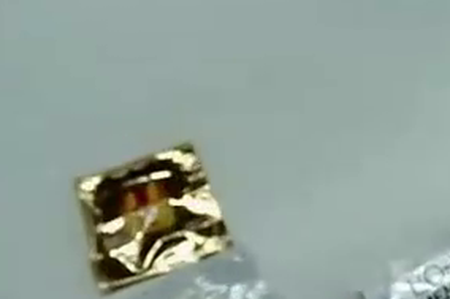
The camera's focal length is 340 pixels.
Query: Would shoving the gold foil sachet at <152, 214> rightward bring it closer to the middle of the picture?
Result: yes
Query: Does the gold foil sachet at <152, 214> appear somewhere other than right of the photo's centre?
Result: yes
